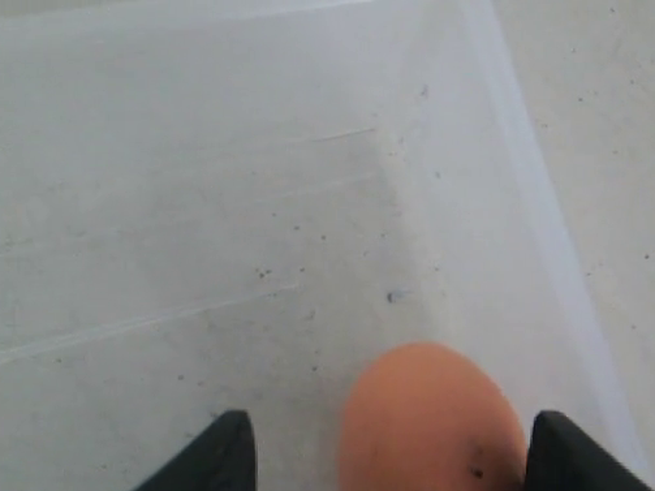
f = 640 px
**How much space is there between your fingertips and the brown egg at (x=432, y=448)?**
From the end effector fingertips to the brown egg at (x=432, y=448) it is 0.7 centimeters.

